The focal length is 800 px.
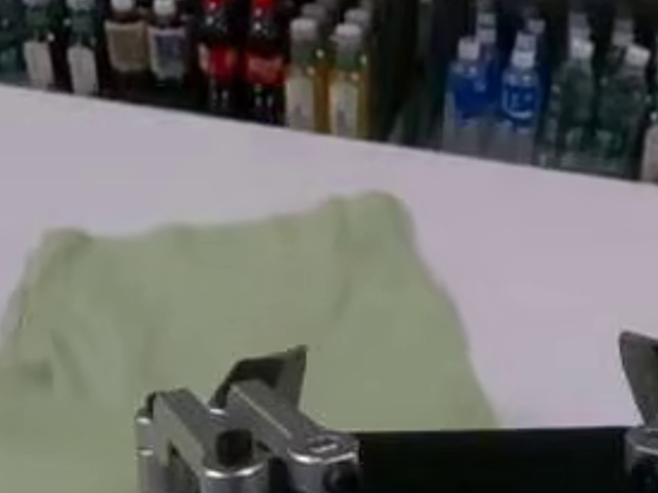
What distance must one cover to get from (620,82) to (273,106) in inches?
21.37

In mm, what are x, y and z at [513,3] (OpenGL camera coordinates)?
(309, 408, -1282)

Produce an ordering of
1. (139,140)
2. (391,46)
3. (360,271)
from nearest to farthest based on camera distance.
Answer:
(360,271) → (139,140) → (391,46)

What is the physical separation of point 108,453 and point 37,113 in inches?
9.83

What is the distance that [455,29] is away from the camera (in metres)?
1.157

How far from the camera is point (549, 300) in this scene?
330mm

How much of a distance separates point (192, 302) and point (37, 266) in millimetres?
69

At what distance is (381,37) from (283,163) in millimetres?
710

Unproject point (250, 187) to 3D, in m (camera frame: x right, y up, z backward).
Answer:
(-0.037, 0.029, -0.399)

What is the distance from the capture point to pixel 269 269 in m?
0.348

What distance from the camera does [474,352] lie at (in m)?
0.306

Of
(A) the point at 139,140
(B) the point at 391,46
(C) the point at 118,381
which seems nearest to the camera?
(C) the point at 118,381

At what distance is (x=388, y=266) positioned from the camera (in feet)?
1.141

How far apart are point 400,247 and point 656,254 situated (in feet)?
0.394

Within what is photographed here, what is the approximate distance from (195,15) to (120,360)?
3.449 ft

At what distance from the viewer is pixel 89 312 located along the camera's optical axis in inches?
12.91

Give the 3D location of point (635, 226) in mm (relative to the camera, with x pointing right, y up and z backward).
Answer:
(150, 9, -372)

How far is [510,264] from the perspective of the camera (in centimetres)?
34.9

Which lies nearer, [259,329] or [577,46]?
[259,329]

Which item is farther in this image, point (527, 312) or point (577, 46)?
point (577, 46)

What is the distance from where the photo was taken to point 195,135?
441 millimetres

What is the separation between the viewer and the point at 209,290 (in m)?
0.338
